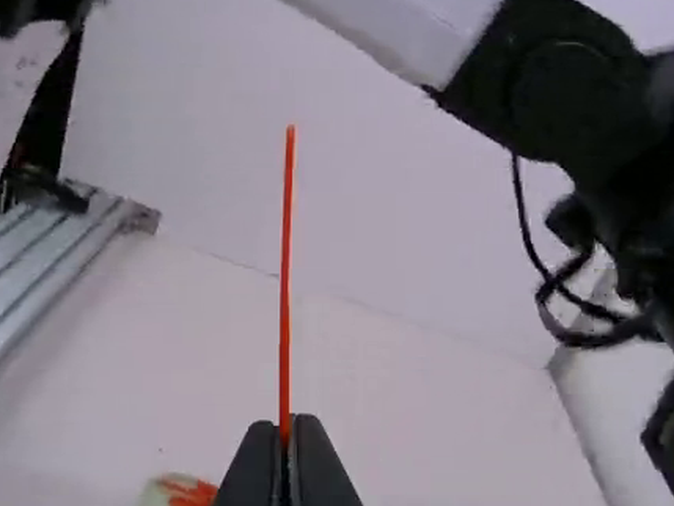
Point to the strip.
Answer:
[286,267]

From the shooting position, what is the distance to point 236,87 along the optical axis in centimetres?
79.2

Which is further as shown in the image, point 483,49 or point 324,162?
point 324,162

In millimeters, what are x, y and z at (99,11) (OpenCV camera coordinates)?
(-305, -311, 755)

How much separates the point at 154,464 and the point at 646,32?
71.6 centimetres

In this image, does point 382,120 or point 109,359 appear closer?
point 109,359

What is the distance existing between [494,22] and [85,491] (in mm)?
472

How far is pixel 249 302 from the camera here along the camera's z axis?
826mm

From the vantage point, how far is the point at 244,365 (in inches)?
28.04

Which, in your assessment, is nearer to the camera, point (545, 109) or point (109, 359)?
point (545, 109)

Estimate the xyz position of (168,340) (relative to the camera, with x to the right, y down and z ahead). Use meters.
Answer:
(-0.194, 0.100, 0.701)

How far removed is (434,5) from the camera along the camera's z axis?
0.23 m

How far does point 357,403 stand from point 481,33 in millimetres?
564

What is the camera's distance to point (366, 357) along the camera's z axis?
81.7 centimetres

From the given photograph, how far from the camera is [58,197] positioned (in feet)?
2.58

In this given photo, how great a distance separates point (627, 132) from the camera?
23.2 centimetres

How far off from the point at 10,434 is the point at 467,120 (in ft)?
1.57

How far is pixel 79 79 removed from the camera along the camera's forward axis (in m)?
0.79
